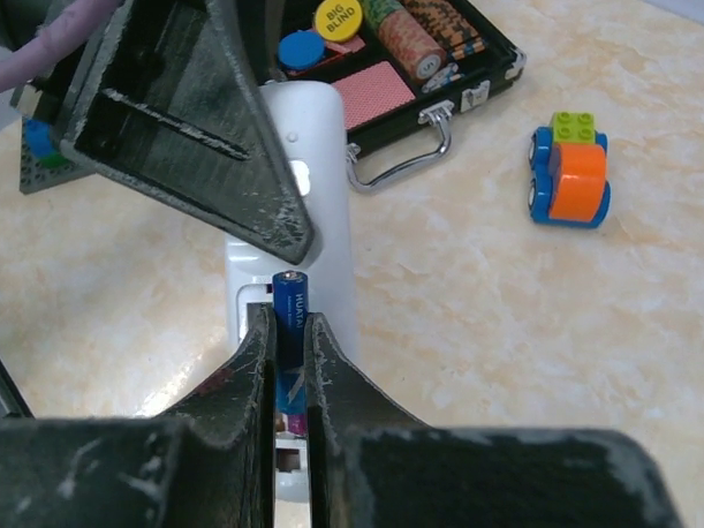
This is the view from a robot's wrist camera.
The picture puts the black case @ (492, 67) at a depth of 45.4 cm.
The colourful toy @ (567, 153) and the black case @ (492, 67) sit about 12.2 cm from each other.
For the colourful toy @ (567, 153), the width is 6.1 cm.
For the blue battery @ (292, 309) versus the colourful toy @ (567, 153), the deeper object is the colourful toy.
